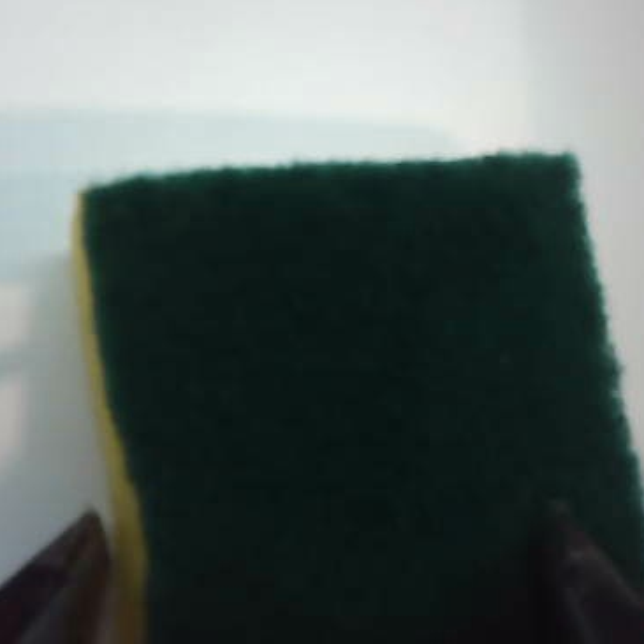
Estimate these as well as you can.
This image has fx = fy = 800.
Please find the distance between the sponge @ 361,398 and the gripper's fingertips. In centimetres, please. 1.7 centimetres
